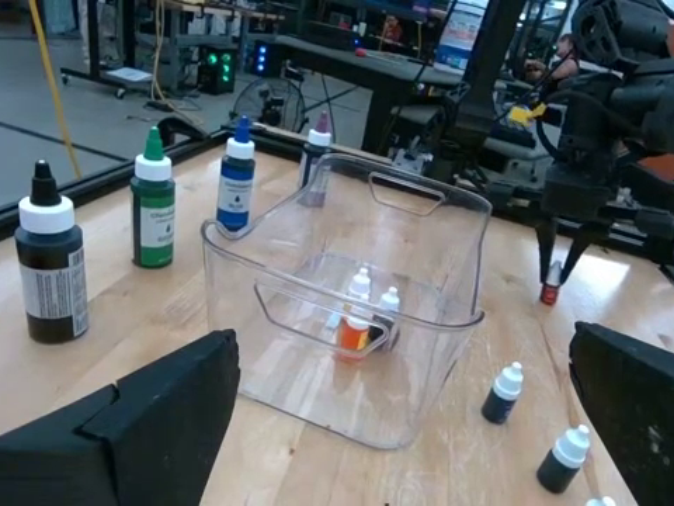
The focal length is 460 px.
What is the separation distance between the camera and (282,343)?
26.6 centimetres

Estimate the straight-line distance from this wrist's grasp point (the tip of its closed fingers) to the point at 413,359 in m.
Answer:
0.140

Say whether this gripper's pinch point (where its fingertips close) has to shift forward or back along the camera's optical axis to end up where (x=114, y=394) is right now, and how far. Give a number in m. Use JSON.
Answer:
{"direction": "back", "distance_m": 0.035}

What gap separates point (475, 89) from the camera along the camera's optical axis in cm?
63.0

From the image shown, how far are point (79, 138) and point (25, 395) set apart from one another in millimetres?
2751

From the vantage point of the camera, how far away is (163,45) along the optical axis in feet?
11.298

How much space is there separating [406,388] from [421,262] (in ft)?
0.716

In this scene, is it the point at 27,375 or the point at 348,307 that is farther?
the point at 27,375

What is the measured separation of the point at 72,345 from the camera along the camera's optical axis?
0.299 metres

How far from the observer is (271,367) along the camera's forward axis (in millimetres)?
278

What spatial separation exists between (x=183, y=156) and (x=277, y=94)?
2.281m

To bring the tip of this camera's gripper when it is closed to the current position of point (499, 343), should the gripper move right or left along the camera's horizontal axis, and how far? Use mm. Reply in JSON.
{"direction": "right", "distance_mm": 131}

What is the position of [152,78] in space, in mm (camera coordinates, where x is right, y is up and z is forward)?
(-1367, 1298, 3442)

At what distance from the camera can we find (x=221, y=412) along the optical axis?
96 millimetres

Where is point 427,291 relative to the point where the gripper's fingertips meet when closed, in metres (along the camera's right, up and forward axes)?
(0.075, -0.018, 0.339)

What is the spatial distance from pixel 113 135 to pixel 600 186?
2.870 m

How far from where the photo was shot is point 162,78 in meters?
3.521

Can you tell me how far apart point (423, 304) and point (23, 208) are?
0.315 meters

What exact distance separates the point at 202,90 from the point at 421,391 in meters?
3.897

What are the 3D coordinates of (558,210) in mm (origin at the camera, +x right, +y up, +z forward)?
(209, 40, 418)

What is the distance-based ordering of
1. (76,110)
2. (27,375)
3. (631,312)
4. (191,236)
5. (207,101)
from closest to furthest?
1. (27,375)
2. (191,236)
3. (631,312)
4. (76,110)
5. (207,101)

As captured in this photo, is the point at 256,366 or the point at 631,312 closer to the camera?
the point at 256,366

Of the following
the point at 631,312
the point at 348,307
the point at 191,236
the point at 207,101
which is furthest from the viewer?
the point at 207,101

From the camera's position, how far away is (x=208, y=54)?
3.582 metres

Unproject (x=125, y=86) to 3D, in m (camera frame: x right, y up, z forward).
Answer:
(-1.552, 1.225, 3.420)

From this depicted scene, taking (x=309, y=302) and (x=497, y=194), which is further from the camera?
(x=497, y=194)

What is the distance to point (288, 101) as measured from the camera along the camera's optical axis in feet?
8.936
